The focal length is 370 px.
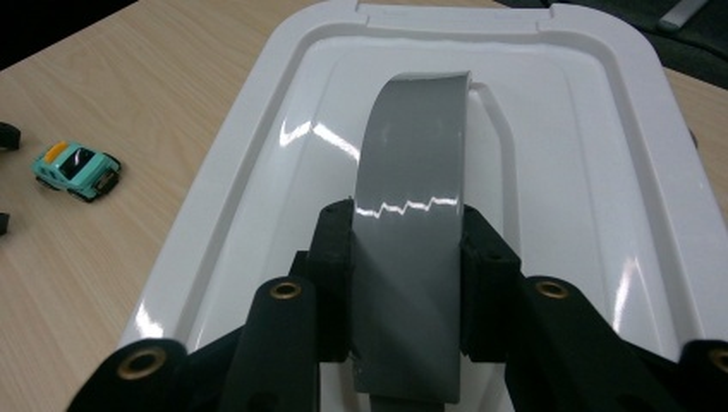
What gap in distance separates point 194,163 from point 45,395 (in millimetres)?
183

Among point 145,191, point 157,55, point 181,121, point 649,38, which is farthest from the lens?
point 649,38

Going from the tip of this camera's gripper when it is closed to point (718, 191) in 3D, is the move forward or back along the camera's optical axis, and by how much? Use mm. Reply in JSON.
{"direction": "forward", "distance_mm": 152}

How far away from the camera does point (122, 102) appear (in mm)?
362

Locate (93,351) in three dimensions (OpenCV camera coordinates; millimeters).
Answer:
(-175, 94, 240)

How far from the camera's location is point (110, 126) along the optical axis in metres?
0.347

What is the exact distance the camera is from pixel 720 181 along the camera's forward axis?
0.268 meters

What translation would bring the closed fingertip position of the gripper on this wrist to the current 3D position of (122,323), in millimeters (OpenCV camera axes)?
(-171, 70, 137)

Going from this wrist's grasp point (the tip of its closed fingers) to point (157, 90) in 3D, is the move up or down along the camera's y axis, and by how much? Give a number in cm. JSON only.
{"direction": "up", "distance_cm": 12.4}

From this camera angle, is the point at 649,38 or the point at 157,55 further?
the point at 649,38

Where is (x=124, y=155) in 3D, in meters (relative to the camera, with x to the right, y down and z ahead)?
(-0.210, -0.046, 0.327)

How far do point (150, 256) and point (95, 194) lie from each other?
7.8cm

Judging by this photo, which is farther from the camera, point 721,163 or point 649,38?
point 649,38

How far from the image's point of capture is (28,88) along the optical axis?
0.381 m

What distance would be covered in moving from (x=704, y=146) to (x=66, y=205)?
0.512 metres

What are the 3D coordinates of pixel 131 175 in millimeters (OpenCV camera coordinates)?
(-196, -26, 314)

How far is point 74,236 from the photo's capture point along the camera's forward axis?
29.0 centimetres

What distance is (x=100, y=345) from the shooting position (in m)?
0.241

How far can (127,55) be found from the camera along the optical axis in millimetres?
399

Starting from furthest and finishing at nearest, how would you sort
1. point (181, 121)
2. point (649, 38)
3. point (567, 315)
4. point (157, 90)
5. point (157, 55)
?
point (649, 38) > point (157, 55) > point (157, 90) > point (181, 121) > point (567, 315)

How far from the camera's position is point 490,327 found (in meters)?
0.080

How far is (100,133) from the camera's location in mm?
344

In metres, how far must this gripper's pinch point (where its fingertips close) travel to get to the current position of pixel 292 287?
0.045

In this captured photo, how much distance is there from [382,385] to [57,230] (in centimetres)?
32.2

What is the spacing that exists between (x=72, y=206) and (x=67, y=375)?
139 mm

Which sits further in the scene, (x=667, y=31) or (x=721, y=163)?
(x=667, y=31)

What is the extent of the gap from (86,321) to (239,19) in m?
0.340
